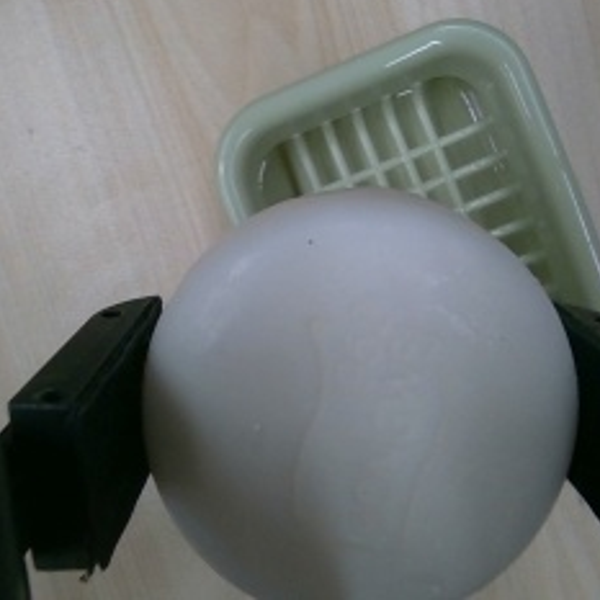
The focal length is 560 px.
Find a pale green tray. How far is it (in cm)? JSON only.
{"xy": [421, 119], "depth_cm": 15.7}
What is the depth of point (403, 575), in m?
0.073
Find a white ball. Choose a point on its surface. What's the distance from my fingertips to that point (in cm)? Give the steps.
Where the fingertips would meet: pixel (336, 323), depth ≈ 11.2 cm
White ball: pixel (364, 397), depth ≈ 7.3 cm
Ahead = object depth - fingertip depth = 7.3 - 11.2 = -3.9 cm
Right of the fingertips ≈ 0.0 cm
Down from the fingertips ≈ 0.7 cm
Distance = sqrt(ahead^2 + right^2 + down^2) = sqrt((-3.9)^2 + 0.0^2 + 0.7^2) = 4.0 cm
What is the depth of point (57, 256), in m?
0.181
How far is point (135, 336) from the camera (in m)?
0.084
